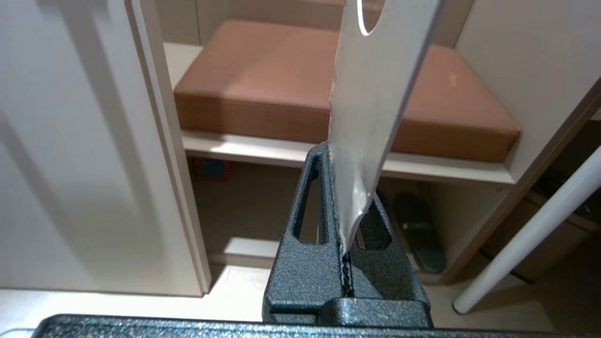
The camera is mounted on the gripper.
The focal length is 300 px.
Q1. From where this photo was taken, how far away is the spot at (541,315)?
(A) 20 in (B) 57 in (C) 33 in
A1. C

Q2. Can you estimate how far the spot at (223,249) is from the spot at (436,119)?
(A) 44 in (B) 81 in (C) 24 in
A2. C

Q3. From where this photo was taken, how far away is the spot at (83,268)?
(A) 14 in (B) 27 in
A3. B

